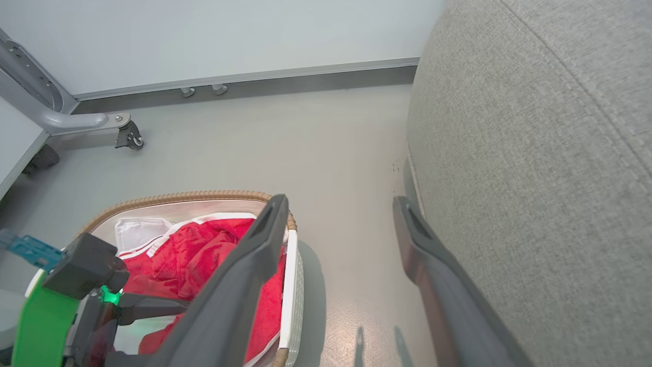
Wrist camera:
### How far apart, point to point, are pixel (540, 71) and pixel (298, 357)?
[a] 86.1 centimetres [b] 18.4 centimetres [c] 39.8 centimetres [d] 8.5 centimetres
c

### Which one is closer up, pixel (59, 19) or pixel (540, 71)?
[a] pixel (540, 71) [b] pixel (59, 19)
a

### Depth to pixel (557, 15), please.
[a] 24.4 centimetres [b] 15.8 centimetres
b

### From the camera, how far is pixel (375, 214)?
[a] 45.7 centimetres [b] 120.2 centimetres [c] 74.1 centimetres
a

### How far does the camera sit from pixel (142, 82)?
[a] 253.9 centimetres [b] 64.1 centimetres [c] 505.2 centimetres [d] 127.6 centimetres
b

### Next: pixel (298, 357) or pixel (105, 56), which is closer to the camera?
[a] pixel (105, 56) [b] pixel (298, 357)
b

